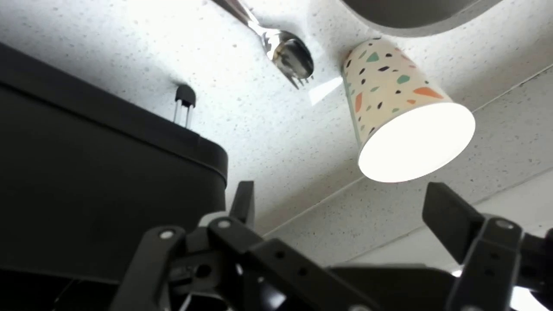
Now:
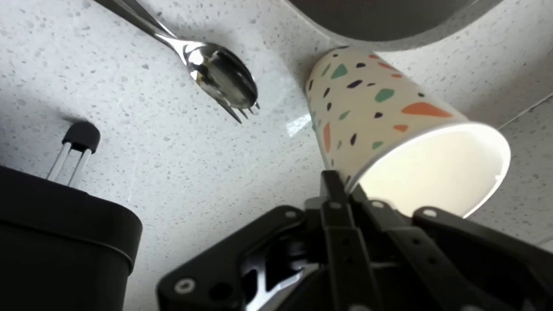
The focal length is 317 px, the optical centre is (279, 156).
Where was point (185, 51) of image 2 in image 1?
[266, 36]
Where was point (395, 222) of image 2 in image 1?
on the gripper
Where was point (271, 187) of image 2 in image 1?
[309, 140]
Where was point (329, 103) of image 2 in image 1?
[363, 79]
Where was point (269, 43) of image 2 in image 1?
[323, 30]
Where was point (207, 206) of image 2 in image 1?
[259, 153]
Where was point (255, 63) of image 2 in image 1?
[312, 44]
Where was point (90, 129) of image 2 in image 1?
[190, 90]
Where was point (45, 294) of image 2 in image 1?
[192, 191]
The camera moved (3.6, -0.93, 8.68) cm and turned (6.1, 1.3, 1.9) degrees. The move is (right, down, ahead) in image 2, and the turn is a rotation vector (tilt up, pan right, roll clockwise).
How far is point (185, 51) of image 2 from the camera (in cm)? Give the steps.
Same point in image 1: (266, 36)
Lens distortion: small
Corrected for the turn = (266, 36) rotated by (-6.1, -1.3, -1.9) degrees = (256, 74)
Parallax in x = 256 − 185 = 71 px
Pixels from centre = 256 − 279 = -23 px
Depth = (focal length × move right − pixels from centre × move ahead) / parallax = (317 × 3.6 − (-23) × 8.68) / 71 = (1141.2 − (-199.64)) / 71 = 1340.84 / 71 = 18.9 cm
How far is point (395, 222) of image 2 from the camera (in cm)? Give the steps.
Same point in image 1: it moves with the camera, so can't triangulate
Estimated depth ≈ 11.5 cm
